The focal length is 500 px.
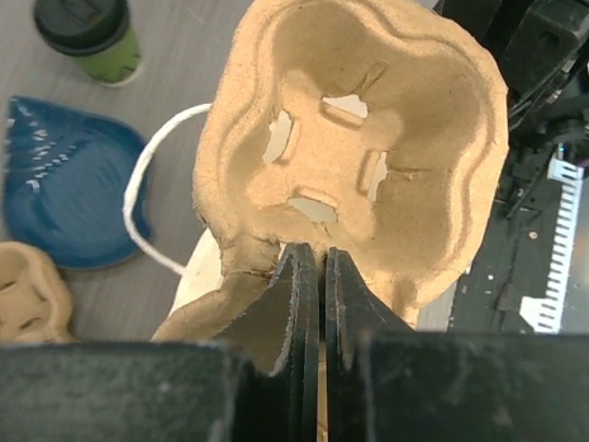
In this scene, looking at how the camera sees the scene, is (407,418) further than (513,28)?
No

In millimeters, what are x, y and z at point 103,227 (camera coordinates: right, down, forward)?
(-199, 6, 535)

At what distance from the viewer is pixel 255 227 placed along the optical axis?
0.523ft

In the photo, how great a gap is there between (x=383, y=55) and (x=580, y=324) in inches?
20.51

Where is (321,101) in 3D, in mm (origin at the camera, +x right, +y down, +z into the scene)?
(11, -48, 199)

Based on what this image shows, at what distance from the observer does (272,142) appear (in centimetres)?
19.0

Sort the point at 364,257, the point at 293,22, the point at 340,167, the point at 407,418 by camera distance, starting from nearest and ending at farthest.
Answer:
the point at 407,418
the point at 293,22
the point at 364,257
the point at 340,167

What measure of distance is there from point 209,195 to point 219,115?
0.02m

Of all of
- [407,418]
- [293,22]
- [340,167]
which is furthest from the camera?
[340,167]

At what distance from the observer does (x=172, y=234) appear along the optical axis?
55.7 cm

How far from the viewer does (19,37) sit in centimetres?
58.7

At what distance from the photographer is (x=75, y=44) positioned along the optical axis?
0.47m

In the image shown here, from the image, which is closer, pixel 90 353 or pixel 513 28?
pixel 90 353

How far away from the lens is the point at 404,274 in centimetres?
17.4

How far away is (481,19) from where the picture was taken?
0.599 ft

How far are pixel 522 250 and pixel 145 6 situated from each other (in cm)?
53.8

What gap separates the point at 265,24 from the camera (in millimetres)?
154

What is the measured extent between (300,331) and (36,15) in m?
0.50

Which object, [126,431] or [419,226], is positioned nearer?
[126,431]

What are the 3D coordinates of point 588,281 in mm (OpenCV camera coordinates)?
(349, 73, 568)

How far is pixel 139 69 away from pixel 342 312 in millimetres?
564

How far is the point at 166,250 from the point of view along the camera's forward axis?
21.82 inches

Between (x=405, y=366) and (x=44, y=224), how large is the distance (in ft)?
1.83
